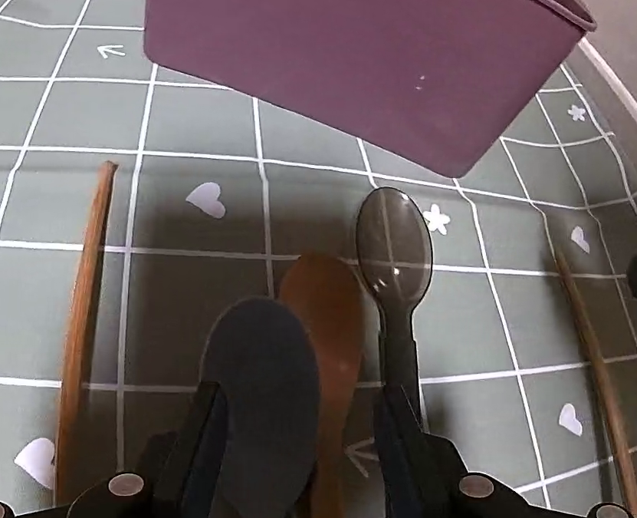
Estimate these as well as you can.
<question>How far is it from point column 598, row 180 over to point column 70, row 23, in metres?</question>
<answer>0.327</answer>
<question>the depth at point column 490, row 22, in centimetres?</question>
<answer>15.8</answer>
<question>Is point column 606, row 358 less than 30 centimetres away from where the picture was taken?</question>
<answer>Yes</answer>
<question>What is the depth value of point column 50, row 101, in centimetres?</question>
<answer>17.6</answer>
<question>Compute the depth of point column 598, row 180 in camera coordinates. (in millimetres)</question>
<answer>260</answer>
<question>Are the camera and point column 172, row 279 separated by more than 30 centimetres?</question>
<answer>No</answer>
